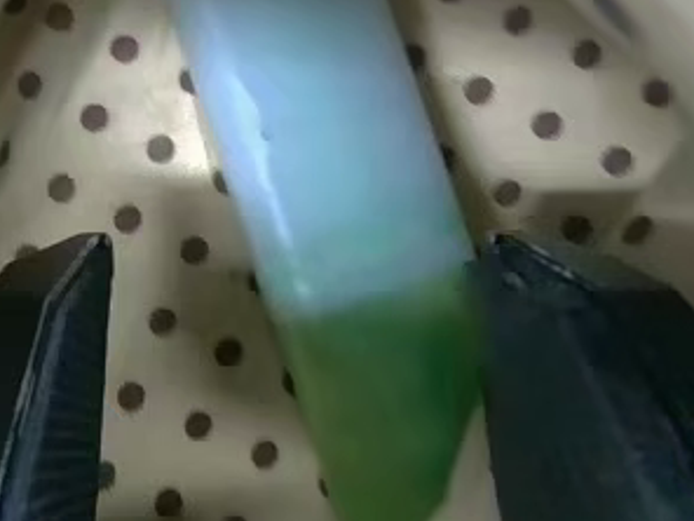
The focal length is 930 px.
Operator: quick q: point (x=456, y=275) farther from cam than point (x=31, y=322)?
(a) Yes
(b) No
Robot: a
Operator: Please tell me the depth of the lime green marker near (x=275, y=88) as seen from the camera.
(a) 1.5 inches
(b) 4.1 inches
(c) 2.4 inches
(d) 0.9 inches
Robot: b
Operator: What is the distance between the camera and point (x=331, y=17)?
(a) 1.9 inches
(b) 4.1 inches
Robot: b
Operator: From this vantage point, how far off is point (x=235, y=8)?
(a) 5.8 inches
(b) 4.0 inches
Robot: b
Operator: Estimate how far from the lens point (x=237, y=418) is.
(a) 21.0 inches
(b) 12.7 inches
(c) 7.7 inches
(d) 4.6 inches
Robot: d
Operator: How far away from the viewer does point (x=259, y=36) sit?
(a) 2.8 inches
(b) 1.9 inches
(c) 4.1 inches
(d) 6.0 inches
Robot: c
Operator: depth of point (x=516, y=170)
(a) 4.7 inches
(b) 8.5 inches
(c) 2.6 inches
Robot: a
